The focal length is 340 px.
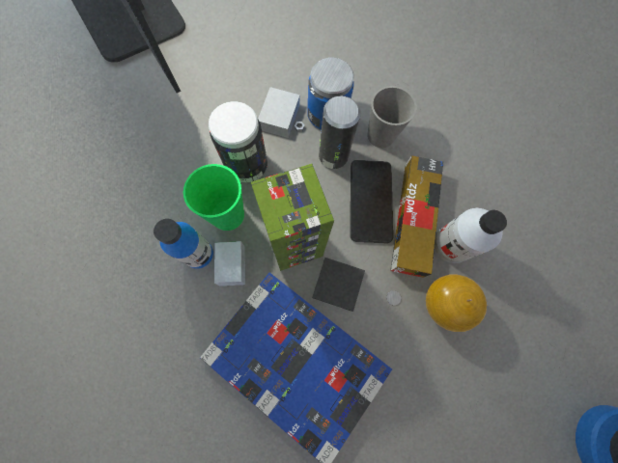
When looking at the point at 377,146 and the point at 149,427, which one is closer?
the point at 149,427

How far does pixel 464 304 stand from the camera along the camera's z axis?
1.541 ft

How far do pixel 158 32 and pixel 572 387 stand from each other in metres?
0.94

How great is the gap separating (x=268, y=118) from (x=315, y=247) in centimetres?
26.4

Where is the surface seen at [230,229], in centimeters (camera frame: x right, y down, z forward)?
(-12.8, -0.4, 55.9)

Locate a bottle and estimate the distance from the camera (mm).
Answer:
(183,243), 445 mm

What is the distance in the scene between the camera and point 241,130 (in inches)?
18.68

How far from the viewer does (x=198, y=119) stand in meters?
0.62

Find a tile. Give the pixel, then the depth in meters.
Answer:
[338,284], 0.541 meters

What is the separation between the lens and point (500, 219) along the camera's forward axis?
1.467 ft

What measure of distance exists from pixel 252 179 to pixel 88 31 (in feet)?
1.51

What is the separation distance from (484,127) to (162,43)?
24.96 inches

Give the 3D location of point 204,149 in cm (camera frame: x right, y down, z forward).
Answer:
(-18.6, -14.6, 60.8)

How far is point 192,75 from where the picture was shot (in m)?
0.65

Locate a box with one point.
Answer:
[229,263]

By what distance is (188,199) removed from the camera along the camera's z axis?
47.9cm

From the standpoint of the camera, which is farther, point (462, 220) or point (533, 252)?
point (533, 252)

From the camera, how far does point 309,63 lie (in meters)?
0.66

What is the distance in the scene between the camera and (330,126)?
0.48 metres
